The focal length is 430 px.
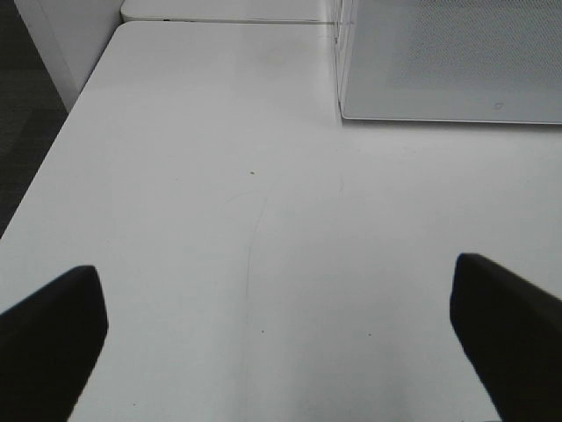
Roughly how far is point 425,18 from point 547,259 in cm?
26.0

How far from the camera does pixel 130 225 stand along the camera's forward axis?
45.0 cm

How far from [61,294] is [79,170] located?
0.44 m

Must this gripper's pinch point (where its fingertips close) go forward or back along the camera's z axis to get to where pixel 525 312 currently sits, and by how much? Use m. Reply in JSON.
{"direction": "back", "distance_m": 0.030}

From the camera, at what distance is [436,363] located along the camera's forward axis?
14.07 inches

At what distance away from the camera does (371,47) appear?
1.464 ft

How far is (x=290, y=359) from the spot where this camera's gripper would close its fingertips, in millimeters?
262

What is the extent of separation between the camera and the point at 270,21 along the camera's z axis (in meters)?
0.71

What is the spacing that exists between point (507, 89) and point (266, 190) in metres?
0.29

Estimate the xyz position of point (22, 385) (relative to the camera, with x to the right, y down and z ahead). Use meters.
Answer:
(-0.050, 0.038, 0.085)

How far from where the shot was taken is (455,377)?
13.78 inches

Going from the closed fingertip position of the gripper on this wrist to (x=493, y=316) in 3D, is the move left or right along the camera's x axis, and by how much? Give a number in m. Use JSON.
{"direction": "right", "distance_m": 0.050}

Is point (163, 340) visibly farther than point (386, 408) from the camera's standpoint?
Yes

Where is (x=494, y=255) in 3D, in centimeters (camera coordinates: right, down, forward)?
(20.8, 6.1, 42.2)

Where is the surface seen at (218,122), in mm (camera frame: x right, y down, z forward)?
(-78, -88, 554)

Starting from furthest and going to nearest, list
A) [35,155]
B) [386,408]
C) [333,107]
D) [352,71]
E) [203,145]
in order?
[35,155] > [333,107] > [203,145] > [352,71] > [386,408]

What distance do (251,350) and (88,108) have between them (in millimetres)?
392

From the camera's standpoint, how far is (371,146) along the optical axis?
0.52 meters

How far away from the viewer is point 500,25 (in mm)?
428

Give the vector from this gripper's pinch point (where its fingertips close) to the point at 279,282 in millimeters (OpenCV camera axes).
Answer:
(0, 53, 285)

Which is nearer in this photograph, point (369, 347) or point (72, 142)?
point (369, 347)

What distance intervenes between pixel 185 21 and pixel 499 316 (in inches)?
28.34

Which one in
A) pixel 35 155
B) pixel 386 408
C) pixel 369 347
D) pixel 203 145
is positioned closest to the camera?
pixel 386 408

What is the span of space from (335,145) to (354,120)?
5.1 centimetres

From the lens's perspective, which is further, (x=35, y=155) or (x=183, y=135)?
(x=35, y=155)

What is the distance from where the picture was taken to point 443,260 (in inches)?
16.53

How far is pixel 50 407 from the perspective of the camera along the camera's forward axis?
9.5 centimetres
